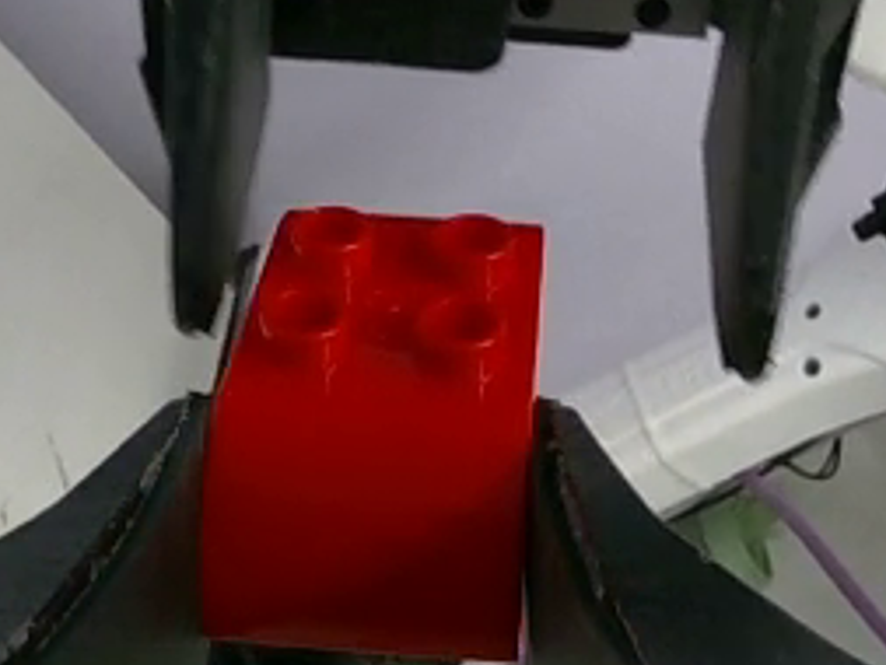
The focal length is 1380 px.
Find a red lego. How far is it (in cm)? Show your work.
Location: (376, 397)
Endpoints: (211, 422), (529, 442)
Apparent size = sqrt((529 - 211)^2 + (442 - 422)^2) = 319 px
Actual size: about 3.1 cm
Distance = focal length * actual size / apparent size = 1380 * 3.1 / 319 = 13.4 cm
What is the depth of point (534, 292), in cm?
14.8
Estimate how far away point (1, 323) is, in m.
0.608
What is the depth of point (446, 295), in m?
0.146
